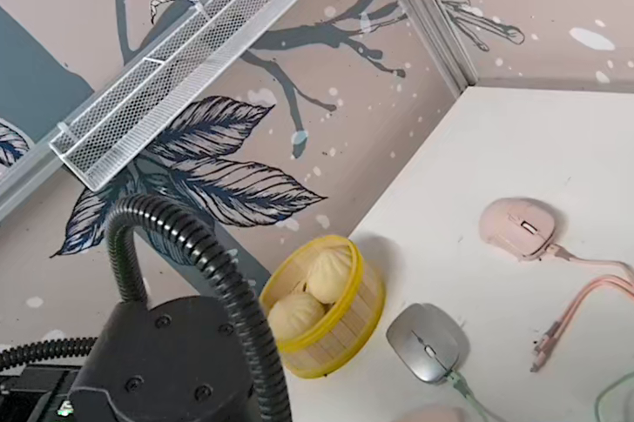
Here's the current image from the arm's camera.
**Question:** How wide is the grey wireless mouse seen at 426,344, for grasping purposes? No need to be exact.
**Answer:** 4 in.

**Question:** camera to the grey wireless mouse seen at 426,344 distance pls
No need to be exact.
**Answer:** 25 in.

